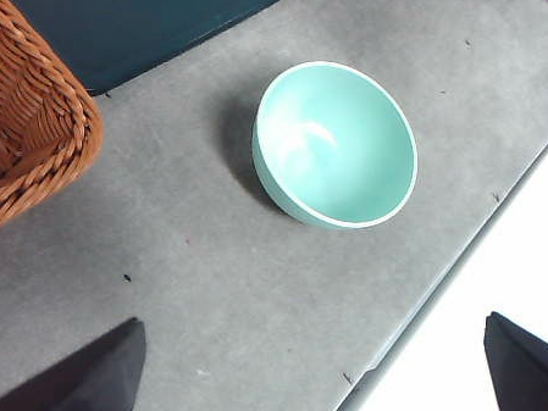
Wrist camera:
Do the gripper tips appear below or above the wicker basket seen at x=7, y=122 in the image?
below
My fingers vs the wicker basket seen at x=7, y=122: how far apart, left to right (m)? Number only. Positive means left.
+0.177
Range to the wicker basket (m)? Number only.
0.318
